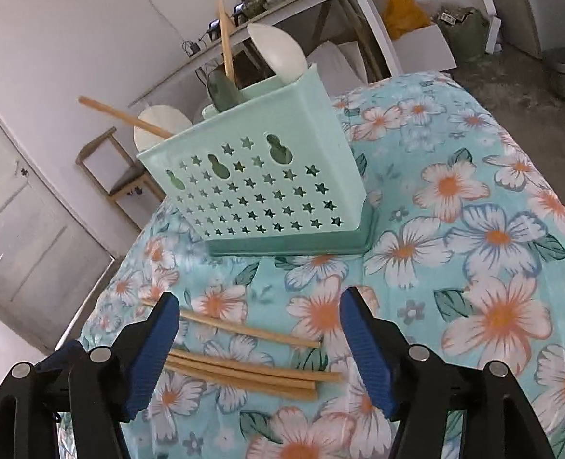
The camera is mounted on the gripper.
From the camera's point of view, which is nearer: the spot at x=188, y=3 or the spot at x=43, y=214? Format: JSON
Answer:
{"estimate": "spot at x=43, y=214"}
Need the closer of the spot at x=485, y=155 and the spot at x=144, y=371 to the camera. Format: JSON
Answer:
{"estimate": "spot at x=144, y=371"}
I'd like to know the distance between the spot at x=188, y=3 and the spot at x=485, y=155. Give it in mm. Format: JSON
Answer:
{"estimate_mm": 2668}
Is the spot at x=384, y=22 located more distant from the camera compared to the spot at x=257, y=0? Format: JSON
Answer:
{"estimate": true}
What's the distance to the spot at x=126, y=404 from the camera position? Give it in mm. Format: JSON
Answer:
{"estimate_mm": 59}
